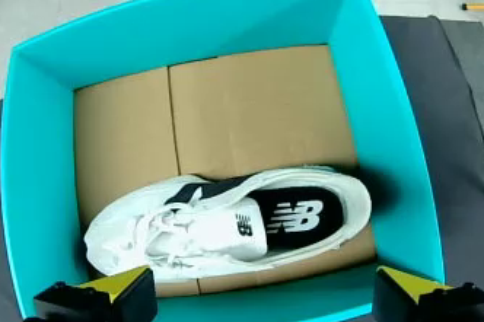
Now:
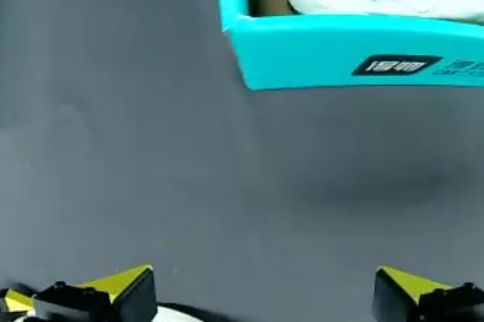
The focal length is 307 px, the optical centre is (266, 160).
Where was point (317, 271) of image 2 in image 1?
out of view
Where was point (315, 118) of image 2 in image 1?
out of view
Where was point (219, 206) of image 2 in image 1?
out of view
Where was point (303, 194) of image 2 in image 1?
out of view
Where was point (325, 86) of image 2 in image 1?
hidden
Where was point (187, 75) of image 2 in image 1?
hidden
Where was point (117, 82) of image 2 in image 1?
hidden
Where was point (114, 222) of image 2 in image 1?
out of view
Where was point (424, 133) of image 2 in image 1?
out of view
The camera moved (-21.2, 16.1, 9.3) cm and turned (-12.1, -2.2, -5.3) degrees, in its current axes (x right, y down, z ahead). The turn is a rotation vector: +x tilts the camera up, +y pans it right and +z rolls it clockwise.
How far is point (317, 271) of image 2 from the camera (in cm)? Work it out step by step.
In image 1: out of view, so can't triangulate
Depth by eye: about 27.5 cm
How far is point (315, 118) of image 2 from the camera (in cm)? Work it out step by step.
In image 1: out of view, so can't triangulate
Depth by eye: about 26.9 cm
